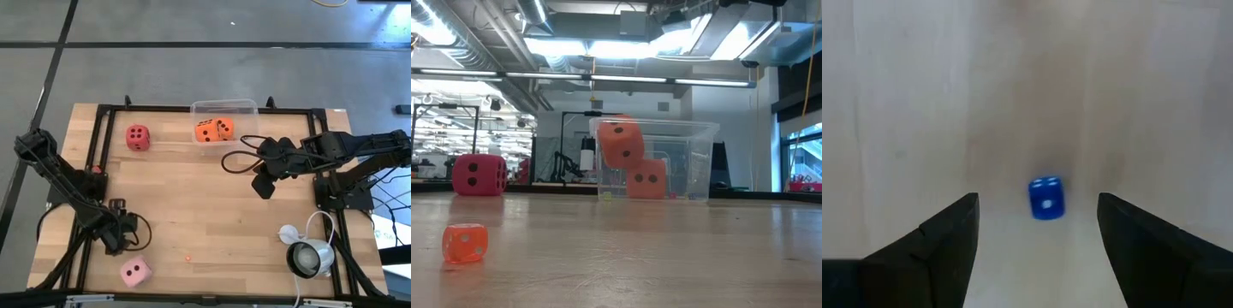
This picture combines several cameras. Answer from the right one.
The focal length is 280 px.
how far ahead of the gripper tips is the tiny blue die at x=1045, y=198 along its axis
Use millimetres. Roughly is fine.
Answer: About 10 mm.
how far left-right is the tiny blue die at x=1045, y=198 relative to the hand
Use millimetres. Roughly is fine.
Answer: 5 mm right.
